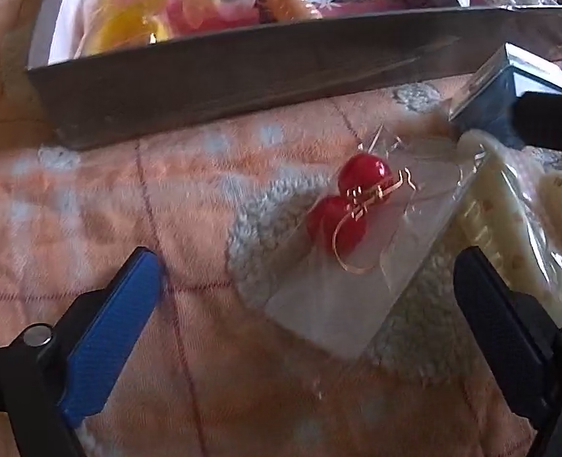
Input: Quick one: the point at (307, 150) or the point at (153, 367), which is farther out from the camera?
Output: The point at (307, 150)
Input: Tell me the distance from the camera to the point at (236, 225).
Output: 12.8 cm
Input: Estimate the distance from the camera to the point at (436, 440).
Output: 10.2 cm
Input: What's the depth to the point at (472, 445)?
Output: 10.1 cm
Input: Let me know whether the point at (408, 150) is farther from the camera than 6 cm.
Output: Yes
Input: Depth of the point at (199, 204) from the viewer?
Output: 13.0 cm
Input: Estimate the true distance between the point at (436, 440) and the point at (408, 150).
Output: 9.7 cm
